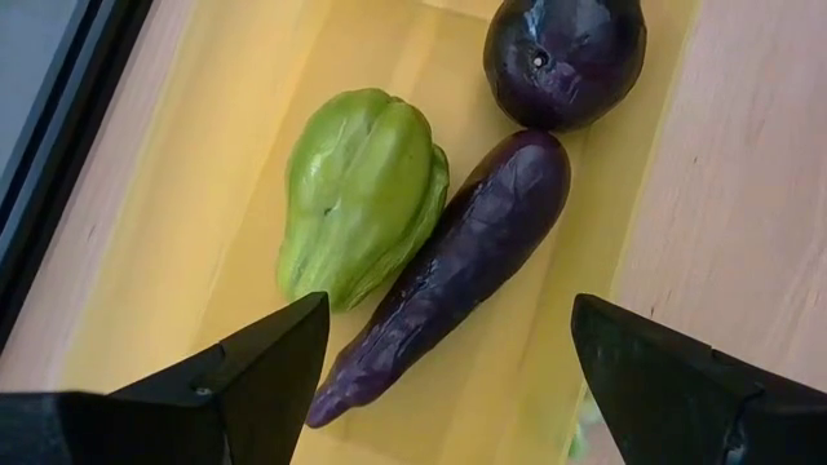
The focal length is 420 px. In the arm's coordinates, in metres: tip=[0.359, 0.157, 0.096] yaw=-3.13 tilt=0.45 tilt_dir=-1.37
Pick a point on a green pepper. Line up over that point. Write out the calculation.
Green pepper: pixel (359, 194)
Going straight down, the gripper lands at: (456, 297)
Gap right in the image ≈ -0.037 m
Gap up in the image ≈ 0.041 m
Image right, in the arm's axes = (cos(yaw), sin(yaw)) = (cos(-3.13), sin(-3.13)) = (-1.000, -0.012)
Image up, in the arm's axes = (-sin(yaw), cos(yaw)) = (0.012, -1.000)
Move = gap right * image right + gap up * image up = -0.037 * (-1.000, -0.012) + 0.041 * (0.012, -1.000) = (0.037, -0.041) m
Goal = tip + move = (0.359, 0.157) + (0.037, -0.041) = (0.396, 0.116) m
Distance to move = sqrt(0.037^2 + (-0.041)^2) = 0.055 m
Lined up already (within 0.02 m)? 0.055 >= 0.02, so no
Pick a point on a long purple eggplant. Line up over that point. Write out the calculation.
Long purple eggplant: pixel (452, 273)
Going straight down, the gripper lands at: (456, 297)
Gap right in the image ≈ -0.001 m
Gap up in the image ≈ 0.011 m
Image right, in the arm's axes = (cos(yaw), sin(yaw)) = (cos(-3.13), sin(-3.13)) = (-1.000, -0.012)
Image up, in the arm's axes = (-sin(yaw), cos(yaw)) = (0.012, -1.000)
Move = gap right * image right + gap up * image up = -0.001 * (-1.000, -0.012) + 0.011 * (0.012, -1.000) = (0.001, -0.011) m
Goal = tip + move = (0.359, 0.157) + (0.001, -0.011) = (0.360, 0.146) m
Distance to move = sqrt(0.001^2 + (-0.011)^2) = 0.011 m
Lined up already (within 0.02 m)? 0.011 < 0.02, so yes
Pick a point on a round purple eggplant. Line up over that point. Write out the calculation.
Round purple eggplant: pixel (565, 58)
Going straight down, the gripper lands at: (456, 297)
Gap right in the image ≈ 0.045 m
Gap up in the image ≈ 0.095 m
Image right, in the arm's axes = (cos(yaw), sin(yaw)) = (cos(-3.13), sin(-3.13)) = (-1.000, -0.012)
Image up, in the arm's axes = (-sin(yaw), cos(yaw)) = (0.012, -1.000)
Move = gap right * image right + gap up * image up = 0.045 * (-1.000, -0.012) + 0.095 * (0.012, -1.000) = (-0.044, -0.096) m
Goal = tip + move = (0.359, 0.157) + (-0.044, -0.096) = (0.315, 0.061) m
Distance to move = sqrt((-0.044)^2 + (-0.096)^2) = 0.106 m
Lined up already (within 0.02 m)? 0.106 >= 0.02, so no
